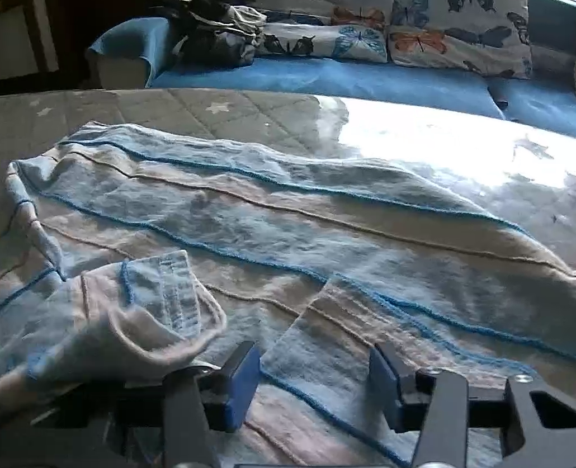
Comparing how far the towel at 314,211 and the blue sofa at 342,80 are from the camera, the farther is the blue sofa.
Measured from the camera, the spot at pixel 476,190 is 10.4in away.
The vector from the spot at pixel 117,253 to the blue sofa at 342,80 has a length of 45.4in.
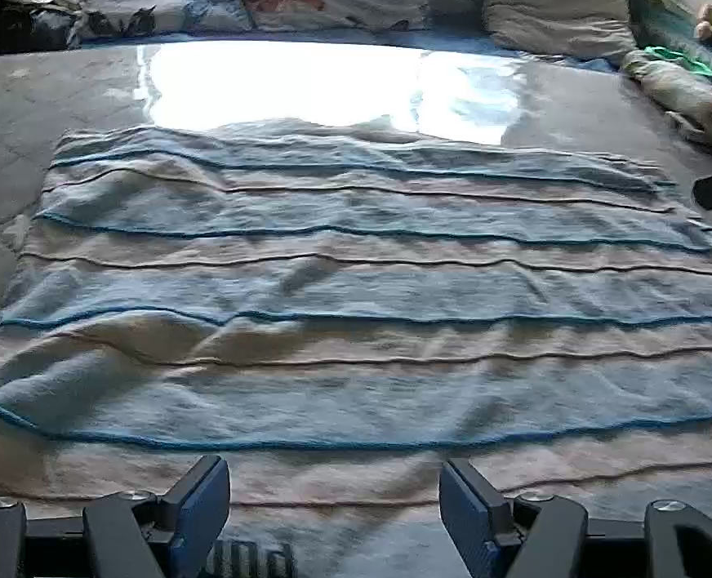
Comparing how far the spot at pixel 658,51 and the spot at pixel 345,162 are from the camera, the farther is the spot at pixel 658,51.
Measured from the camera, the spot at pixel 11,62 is 17.6in away.
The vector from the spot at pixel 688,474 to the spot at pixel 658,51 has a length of 82.3in.
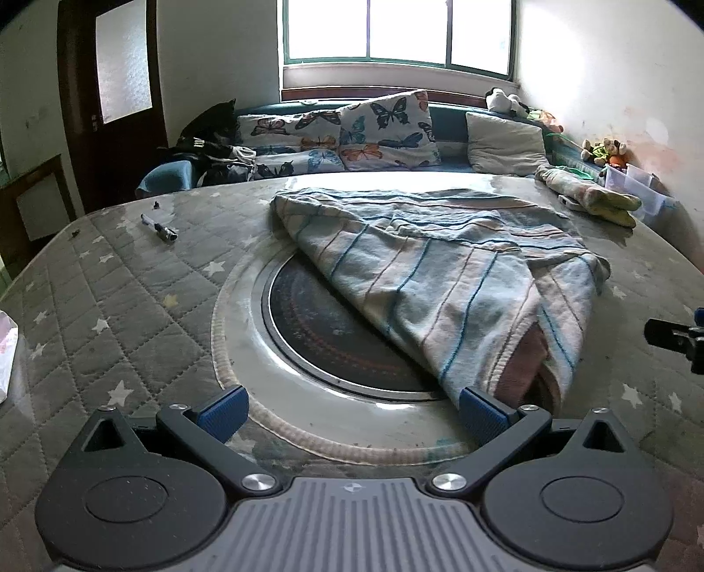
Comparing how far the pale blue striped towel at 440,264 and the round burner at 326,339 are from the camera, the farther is the pale blue striped towel.
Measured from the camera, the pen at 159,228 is 14.6in away.
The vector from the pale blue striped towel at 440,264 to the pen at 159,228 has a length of 13.9in.
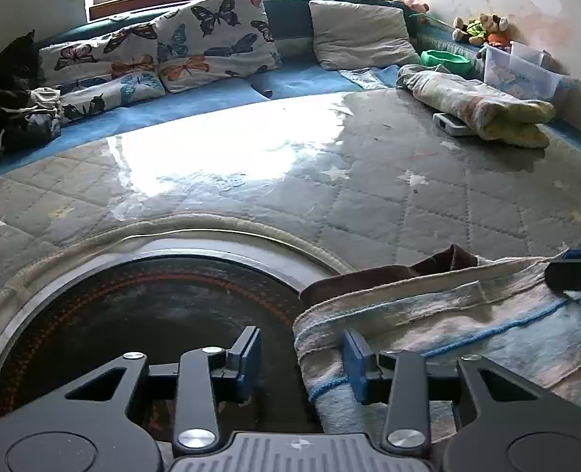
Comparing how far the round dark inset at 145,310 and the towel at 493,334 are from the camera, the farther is the round dark inset.
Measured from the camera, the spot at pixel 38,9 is 46.7in away.
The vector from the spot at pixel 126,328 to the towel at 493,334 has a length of 8.1in.
